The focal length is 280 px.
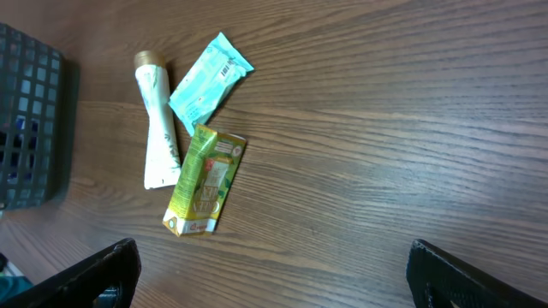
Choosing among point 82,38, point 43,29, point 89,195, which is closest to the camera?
point 89,195

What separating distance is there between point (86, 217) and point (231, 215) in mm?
366

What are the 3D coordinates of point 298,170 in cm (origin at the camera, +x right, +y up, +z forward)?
(3.1, -2.1, 31.8)

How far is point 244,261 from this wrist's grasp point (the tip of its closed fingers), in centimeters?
26.6

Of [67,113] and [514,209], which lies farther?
[67,113]

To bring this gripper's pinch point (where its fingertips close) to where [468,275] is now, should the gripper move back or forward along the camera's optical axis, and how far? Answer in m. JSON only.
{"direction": "back", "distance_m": 0.028}

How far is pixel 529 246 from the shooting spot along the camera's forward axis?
0.685 ft

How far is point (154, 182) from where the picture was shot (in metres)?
0.420

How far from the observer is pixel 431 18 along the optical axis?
0.876 ft

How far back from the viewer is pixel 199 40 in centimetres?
44.3

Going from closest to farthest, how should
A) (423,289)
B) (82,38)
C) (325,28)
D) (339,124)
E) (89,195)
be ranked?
(423,289) < (339,124) < (325,28) < (89,195) < (82,38)

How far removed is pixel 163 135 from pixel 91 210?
0.274 meters

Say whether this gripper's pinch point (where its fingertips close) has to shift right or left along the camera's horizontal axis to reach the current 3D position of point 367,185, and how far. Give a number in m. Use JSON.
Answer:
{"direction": "right", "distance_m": 0.096}

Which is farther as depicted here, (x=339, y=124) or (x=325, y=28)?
(x=325, y=28)

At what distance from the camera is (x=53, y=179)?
58.1 cm

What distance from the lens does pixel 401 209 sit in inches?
10.14

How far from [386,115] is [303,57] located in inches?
4.90

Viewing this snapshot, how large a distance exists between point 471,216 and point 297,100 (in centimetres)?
20.6

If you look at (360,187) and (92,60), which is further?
(92,60)

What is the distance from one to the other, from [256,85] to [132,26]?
36.2cm

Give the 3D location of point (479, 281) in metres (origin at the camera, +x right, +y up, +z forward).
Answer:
(0.049, -0.030, 0.064)

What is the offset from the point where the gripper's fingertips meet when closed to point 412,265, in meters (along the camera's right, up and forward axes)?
(0.047, -0.003, -0.002)

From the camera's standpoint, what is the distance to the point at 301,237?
1.001ft

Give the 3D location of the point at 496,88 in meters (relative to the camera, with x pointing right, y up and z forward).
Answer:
(0.191, 0.054, 0.233)

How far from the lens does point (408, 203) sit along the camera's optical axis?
255 mm

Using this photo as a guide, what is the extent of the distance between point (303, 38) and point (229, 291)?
326mm

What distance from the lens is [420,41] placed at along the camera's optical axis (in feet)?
0.885
